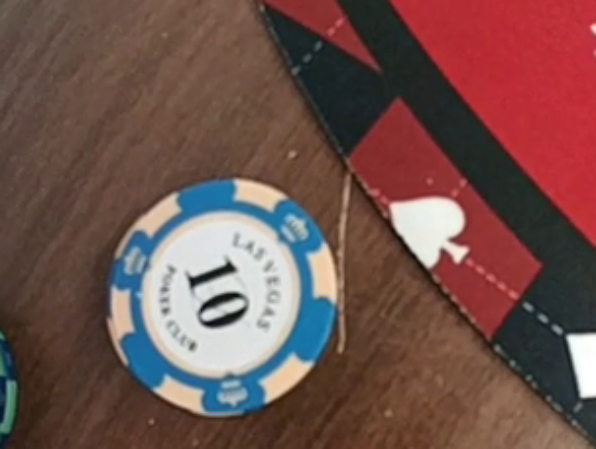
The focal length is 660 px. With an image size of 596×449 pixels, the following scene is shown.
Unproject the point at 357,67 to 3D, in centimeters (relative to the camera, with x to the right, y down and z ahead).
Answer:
(1.2, -3.2, 13.3)

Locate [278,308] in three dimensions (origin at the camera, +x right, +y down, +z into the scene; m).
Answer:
(-0.003, 0.014, 0.108)

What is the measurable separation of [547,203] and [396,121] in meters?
0.033

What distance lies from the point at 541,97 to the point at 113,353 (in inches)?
3.94

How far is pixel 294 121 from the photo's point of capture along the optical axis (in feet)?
0.443

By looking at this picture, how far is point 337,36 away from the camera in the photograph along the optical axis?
136 millimetres

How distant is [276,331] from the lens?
107 millimetres

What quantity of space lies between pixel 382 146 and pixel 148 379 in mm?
62

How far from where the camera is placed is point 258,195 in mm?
114

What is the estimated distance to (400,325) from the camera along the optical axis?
0.396 ft

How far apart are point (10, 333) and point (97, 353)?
23mm

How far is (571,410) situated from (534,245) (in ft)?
0.103

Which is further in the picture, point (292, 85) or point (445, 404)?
point (292, 85)

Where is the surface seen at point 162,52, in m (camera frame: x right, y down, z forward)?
(-0.031, -0.039, 0.145)

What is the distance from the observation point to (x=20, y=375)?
13.2 cm

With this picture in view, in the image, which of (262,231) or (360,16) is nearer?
(262,231)

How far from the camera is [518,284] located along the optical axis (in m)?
0.117

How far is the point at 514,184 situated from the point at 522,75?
24 millimetres

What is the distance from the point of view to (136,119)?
0.142 meters

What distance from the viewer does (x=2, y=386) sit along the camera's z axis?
12.7 cm

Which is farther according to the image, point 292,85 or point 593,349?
point 292,85
